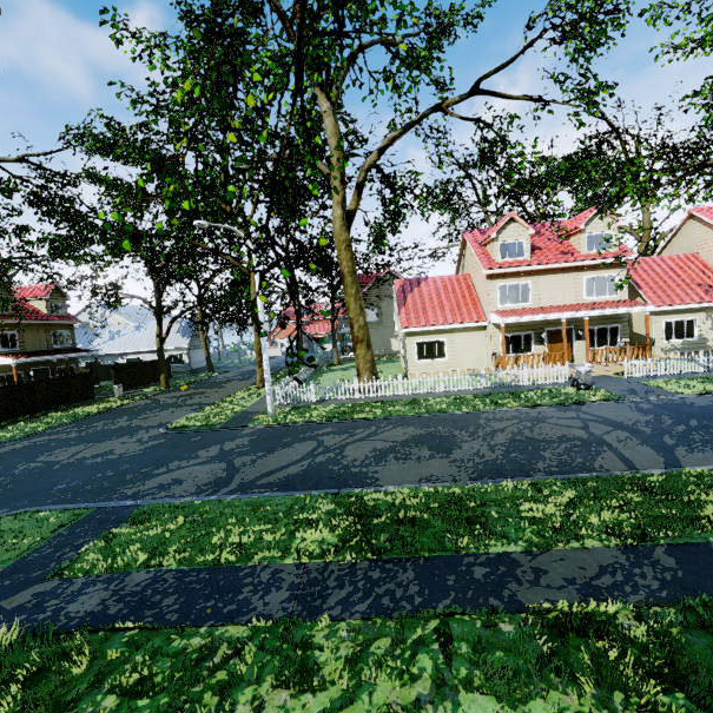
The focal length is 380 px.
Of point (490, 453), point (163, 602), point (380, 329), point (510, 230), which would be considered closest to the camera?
point (163, 602)

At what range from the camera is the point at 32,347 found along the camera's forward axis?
29212 mm

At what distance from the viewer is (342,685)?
394 centimetres

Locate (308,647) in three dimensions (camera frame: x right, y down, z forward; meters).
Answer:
(-0.57, 3.45, 4.46)

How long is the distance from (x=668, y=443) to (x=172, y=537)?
12493 mm

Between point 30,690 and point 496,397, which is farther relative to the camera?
point 496,397

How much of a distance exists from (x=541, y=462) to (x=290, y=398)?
14.5 metres

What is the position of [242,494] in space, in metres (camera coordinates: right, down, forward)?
(-2.84, 3.43, 9.34)

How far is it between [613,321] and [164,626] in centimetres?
2553

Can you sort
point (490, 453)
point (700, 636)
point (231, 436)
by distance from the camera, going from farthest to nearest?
point (231, 436)
point (490, 453)
point (700, 636)

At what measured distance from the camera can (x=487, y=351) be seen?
23721mm

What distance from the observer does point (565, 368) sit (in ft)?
63.7

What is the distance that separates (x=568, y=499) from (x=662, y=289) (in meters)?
22.9

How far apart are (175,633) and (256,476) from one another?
5.54 meters

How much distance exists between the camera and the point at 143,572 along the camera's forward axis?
6236 millimetres

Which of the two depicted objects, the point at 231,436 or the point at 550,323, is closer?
the point at 231,436

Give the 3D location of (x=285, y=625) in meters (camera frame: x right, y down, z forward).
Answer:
(-0.91, 3.46, 4.85)

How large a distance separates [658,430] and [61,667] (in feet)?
47.4

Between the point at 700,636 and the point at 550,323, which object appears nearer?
the point at 700,636

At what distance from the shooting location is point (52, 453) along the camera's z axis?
14.6 meters

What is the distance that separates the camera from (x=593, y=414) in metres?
13.7

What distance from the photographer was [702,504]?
680 centimetres

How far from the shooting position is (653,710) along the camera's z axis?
345 cm
